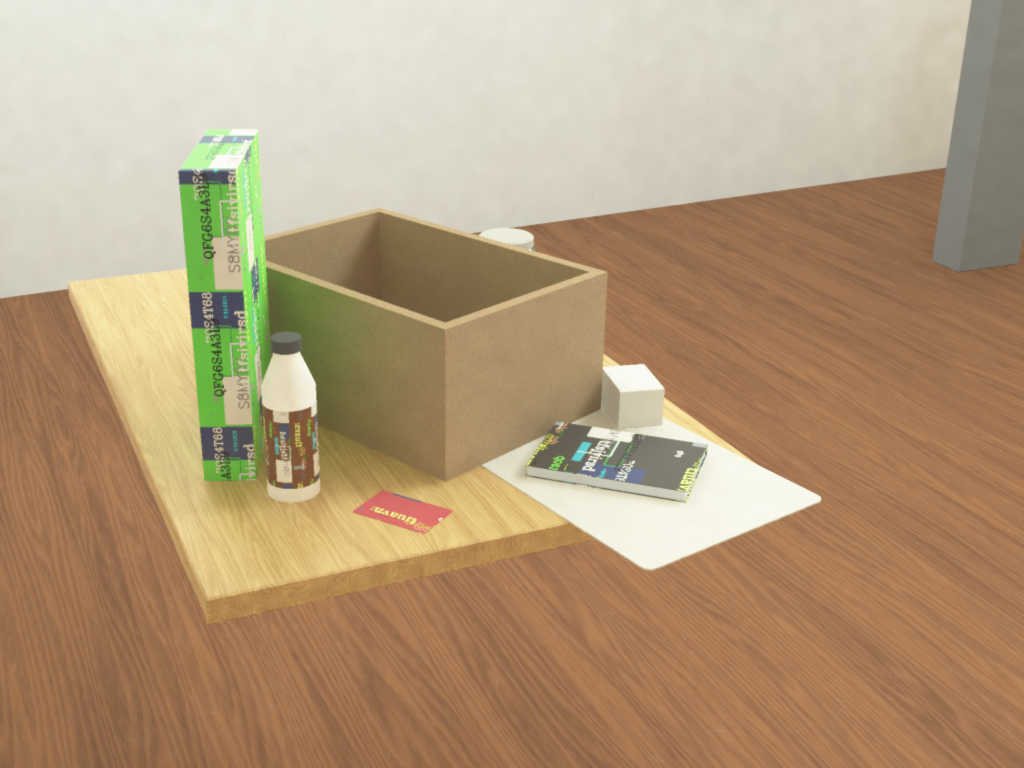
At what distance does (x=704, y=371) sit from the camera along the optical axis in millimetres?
3571

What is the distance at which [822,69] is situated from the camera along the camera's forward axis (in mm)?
5305

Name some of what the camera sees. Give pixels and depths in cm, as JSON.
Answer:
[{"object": "box", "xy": [632, 396], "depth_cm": 146.3}, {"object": "book", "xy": [618, 461], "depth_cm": 137.0}]

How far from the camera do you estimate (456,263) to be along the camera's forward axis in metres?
1.603

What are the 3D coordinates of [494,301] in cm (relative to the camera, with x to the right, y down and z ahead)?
(-2.1, -10.1, 157.7)

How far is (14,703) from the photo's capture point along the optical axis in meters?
2.168

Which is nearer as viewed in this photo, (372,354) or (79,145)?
(372,354)

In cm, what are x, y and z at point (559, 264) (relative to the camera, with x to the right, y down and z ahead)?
(5.5, -13.8, 148.7)

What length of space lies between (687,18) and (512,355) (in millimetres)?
3832

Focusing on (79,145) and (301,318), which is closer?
(301,318)

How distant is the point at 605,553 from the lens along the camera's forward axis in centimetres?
265.6

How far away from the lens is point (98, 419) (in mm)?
3211

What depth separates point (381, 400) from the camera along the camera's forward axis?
1382 mm

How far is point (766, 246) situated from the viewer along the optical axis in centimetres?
467.7

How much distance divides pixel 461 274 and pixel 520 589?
1.069 m

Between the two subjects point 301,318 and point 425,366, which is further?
point 301,318

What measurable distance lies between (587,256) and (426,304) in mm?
2909

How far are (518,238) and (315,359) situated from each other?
0.431 meters
